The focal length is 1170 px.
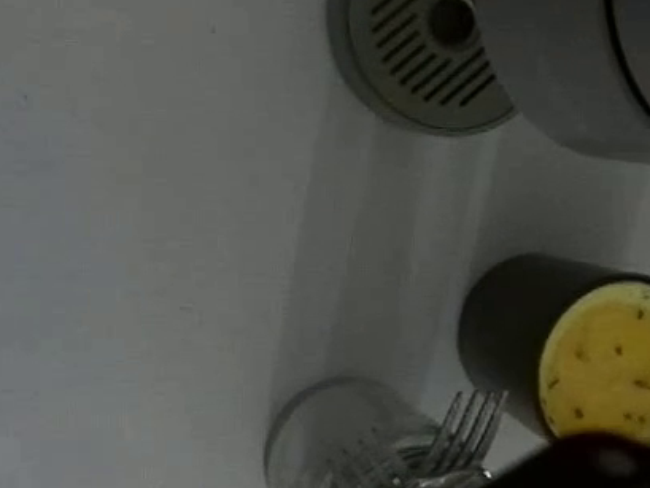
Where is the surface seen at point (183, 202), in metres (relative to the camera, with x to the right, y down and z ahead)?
(-0.061, -0.019, 0.556)

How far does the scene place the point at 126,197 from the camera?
21.67 inches

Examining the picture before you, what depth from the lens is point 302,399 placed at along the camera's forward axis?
57.0 centimetres

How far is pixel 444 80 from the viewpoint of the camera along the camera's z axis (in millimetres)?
562

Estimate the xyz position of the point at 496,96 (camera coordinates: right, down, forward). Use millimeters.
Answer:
(83, -73, 570)

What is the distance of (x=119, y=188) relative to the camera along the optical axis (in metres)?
0.549

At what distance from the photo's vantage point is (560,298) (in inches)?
20.27

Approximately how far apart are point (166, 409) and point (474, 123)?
0.645ft

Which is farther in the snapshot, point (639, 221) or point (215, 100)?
point (639, 221)

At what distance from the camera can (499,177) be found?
59.2 centimetres

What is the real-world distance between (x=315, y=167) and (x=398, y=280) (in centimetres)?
7.0

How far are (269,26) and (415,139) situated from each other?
3.42 inches

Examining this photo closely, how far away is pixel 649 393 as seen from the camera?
20.43 inches

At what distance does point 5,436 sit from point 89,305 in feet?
0.216

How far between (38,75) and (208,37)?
72 mm

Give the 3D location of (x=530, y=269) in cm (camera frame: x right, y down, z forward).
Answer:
(10.0, 1.2, 56.7)

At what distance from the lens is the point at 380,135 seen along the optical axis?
0.574m

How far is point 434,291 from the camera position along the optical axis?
592 millimetres

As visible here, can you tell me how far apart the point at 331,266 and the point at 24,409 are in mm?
146
